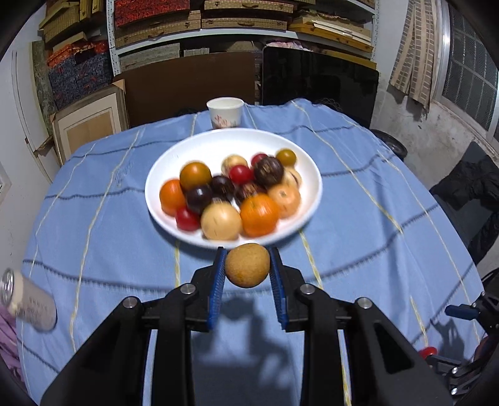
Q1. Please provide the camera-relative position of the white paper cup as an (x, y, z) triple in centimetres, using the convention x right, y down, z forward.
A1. (-3.7, -17.6, 32.2)

